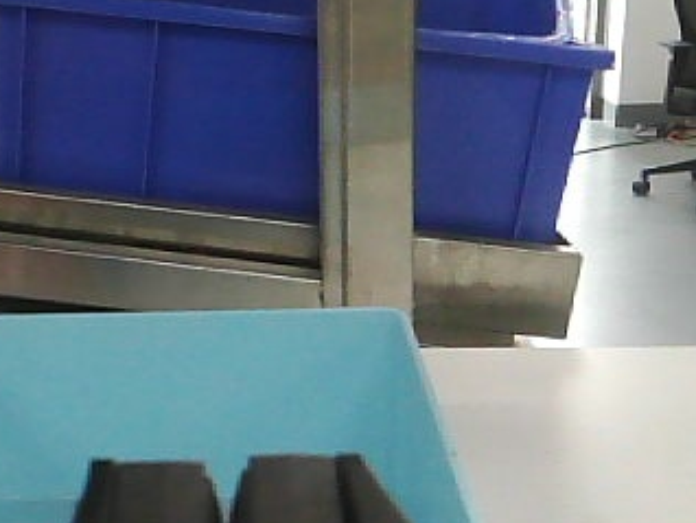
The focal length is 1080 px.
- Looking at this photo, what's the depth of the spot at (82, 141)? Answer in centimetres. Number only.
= 77.4
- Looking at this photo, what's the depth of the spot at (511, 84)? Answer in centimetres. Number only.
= 74.5
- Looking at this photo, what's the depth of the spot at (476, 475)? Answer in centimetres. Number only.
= 62.8
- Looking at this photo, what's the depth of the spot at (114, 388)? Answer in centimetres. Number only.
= 54.5
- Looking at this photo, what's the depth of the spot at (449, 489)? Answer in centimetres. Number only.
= 39.5
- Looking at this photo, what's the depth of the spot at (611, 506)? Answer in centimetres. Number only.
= 59.6
